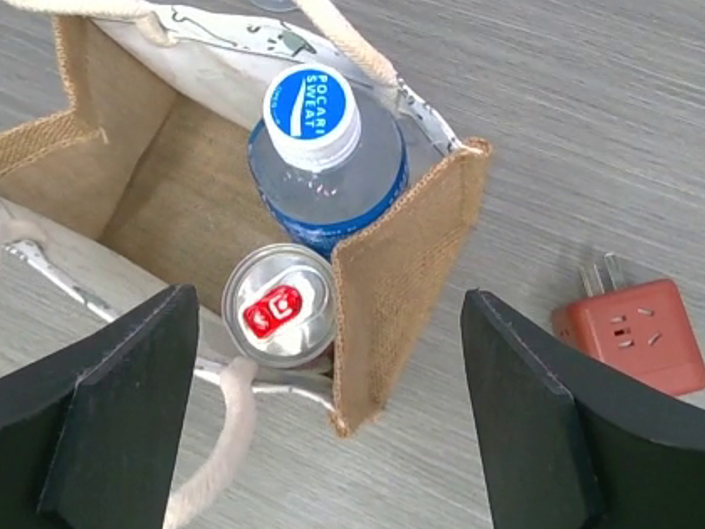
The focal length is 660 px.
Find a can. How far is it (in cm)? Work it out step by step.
Location: (279, 299)
Endpoints: (278, 244), (278, 366)
Span in pixels = 366 - 244 = 122 px
Physical span ~ 5.0 cm
Depth = focal length * physical span / span in pixels = 660 * 5.0 / 122 = 27.0 cm
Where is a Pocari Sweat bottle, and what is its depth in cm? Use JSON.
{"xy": [328, 160], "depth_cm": 21.7}
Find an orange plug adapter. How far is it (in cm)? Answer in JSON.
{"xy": [633, 328], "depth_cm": 32.4}
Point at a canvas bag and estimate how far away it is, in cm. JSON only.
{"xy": [172, 185], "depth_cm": 42.2}
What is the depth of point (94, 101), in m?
0.307
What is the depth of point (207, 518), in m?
0.385
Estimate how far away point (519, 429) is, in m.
0.102
